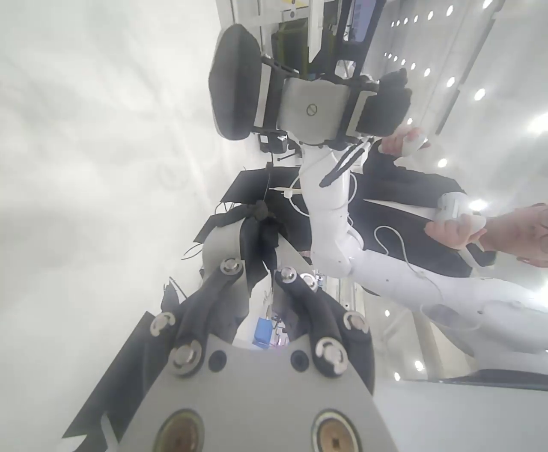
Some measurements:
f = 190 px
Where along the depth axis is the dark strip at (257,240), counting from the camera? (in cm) 12.3
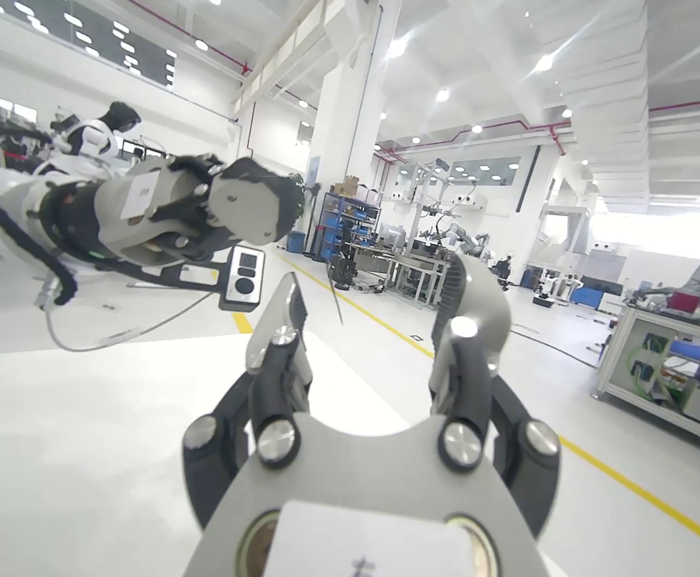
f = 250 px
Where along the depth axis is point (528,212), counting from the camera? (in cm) 639.2
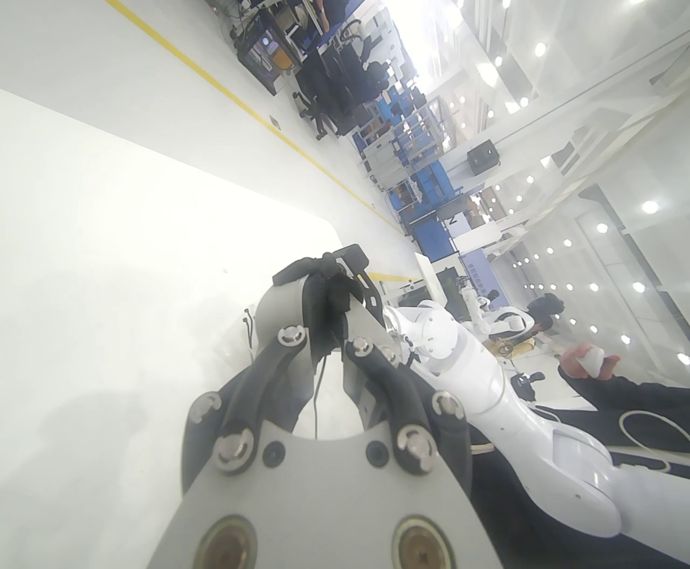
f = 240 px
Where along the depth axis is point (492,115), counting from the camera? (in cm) 494.2
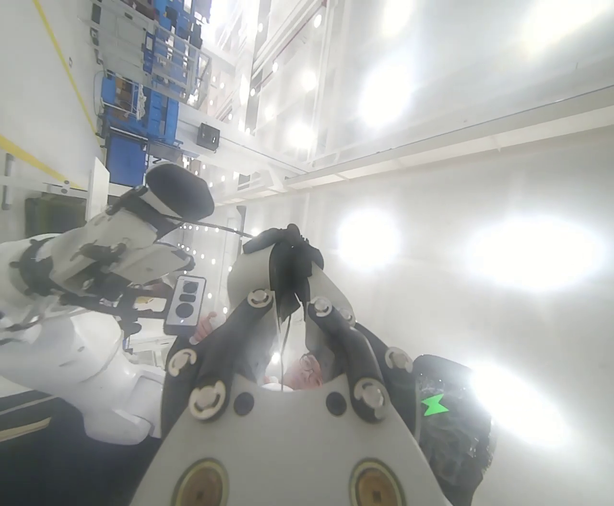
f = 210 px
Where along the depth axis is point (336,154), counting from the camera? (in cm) 473.5
